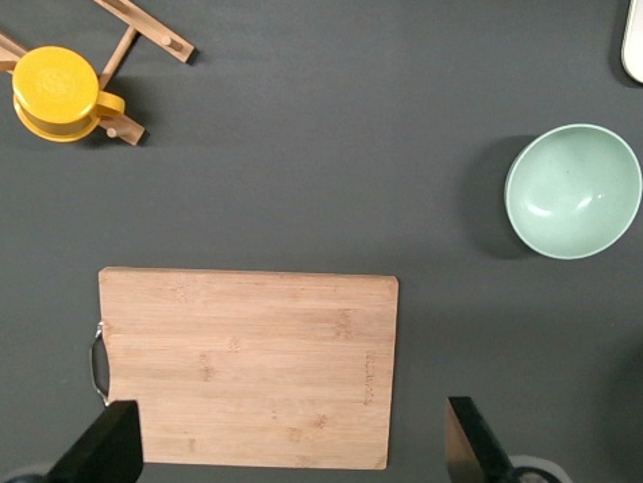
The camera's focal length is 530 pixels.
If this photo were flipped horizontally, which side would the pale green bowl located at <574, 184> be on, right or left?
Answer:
left
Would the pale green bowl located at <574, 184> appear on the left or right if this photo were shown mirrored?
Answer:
left
